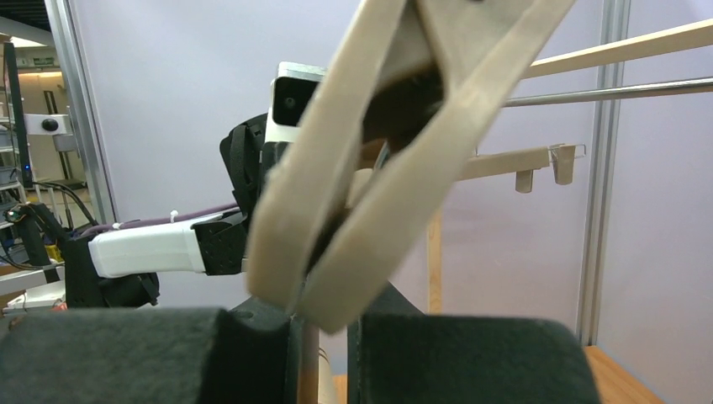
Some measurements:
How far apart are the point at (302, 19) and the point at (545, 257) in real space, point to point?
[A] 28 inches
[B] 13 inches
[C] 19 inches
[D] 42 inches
[A] 28 inches
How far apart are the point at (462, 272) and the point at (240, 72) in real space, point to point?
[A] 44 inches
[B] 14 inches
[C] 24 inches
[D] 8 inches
[C] 24 inches
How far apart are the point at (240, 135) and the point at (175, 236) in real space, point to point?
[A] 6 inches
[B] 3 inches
[A] 6 inches
